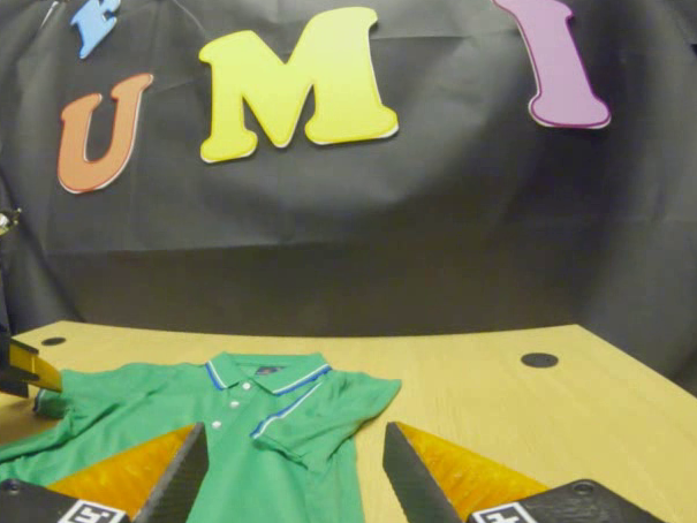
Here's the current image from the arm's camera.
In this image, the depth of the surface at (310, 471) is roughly 25.4 cm.
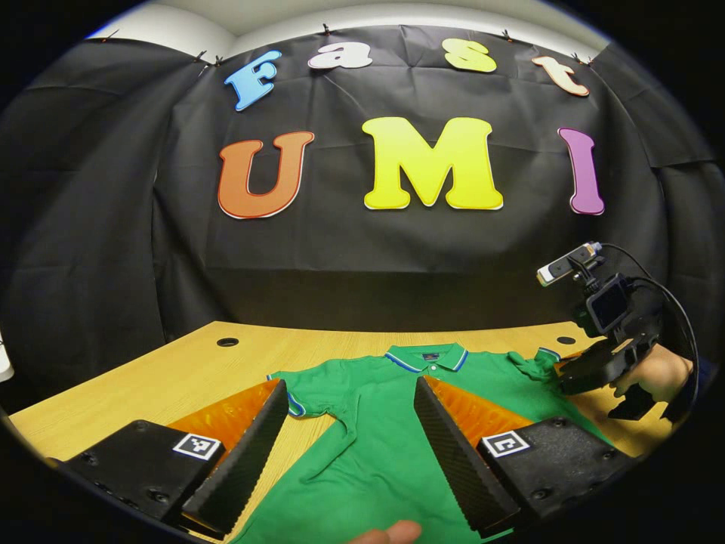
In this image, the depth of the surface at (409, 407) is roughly 27.5 cm.
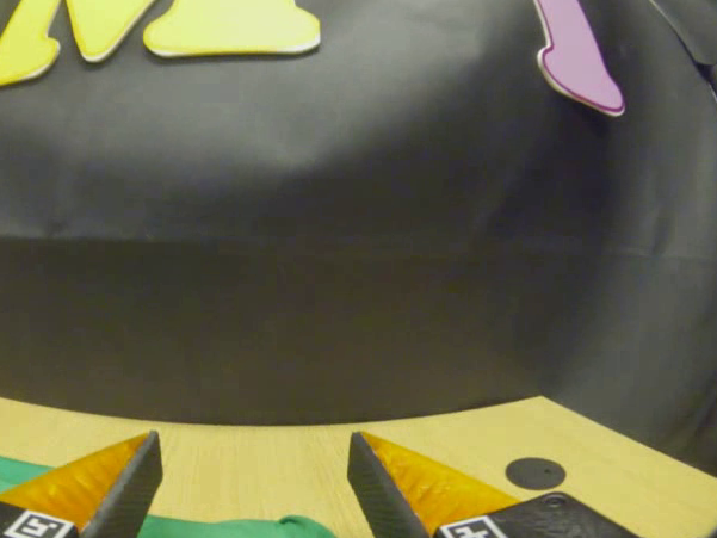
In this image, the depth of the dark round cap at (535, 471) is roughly 25.8 cm.
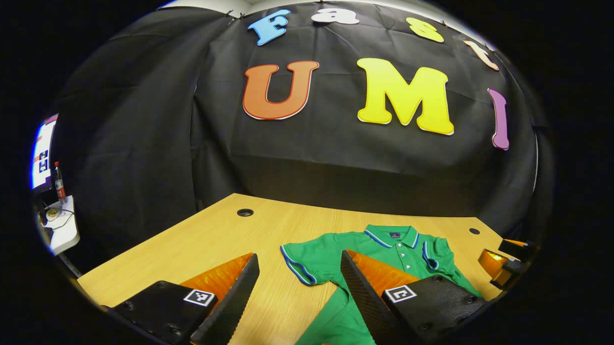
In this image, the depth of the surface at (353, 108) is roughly 44.3 cm.
